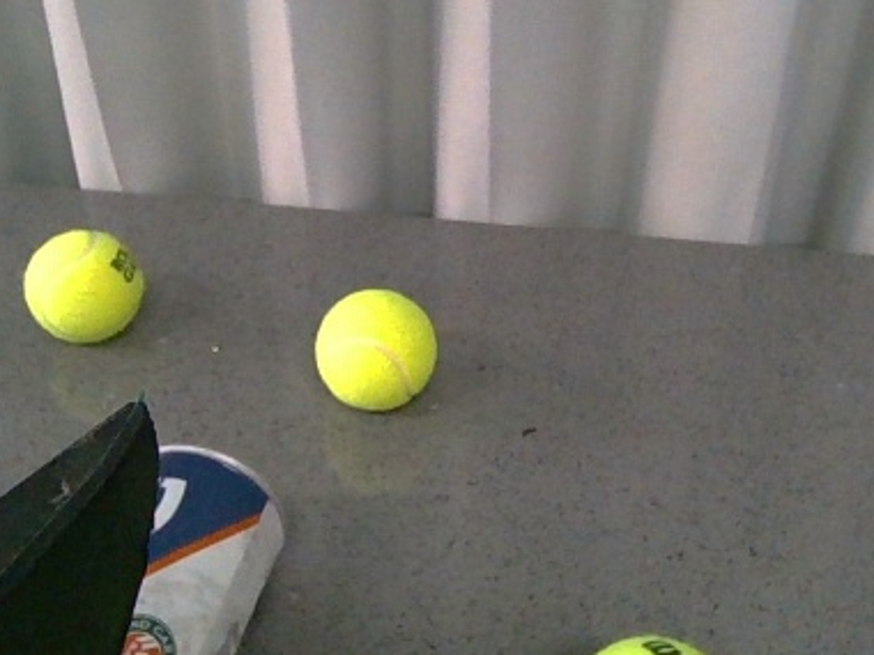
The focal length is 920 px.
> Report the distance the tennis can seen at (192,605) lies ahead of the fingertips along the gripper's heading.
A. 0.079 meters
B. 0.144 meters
B.
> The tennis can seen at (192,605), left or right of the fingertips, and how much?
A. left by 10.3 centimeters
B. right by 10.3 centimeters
A.
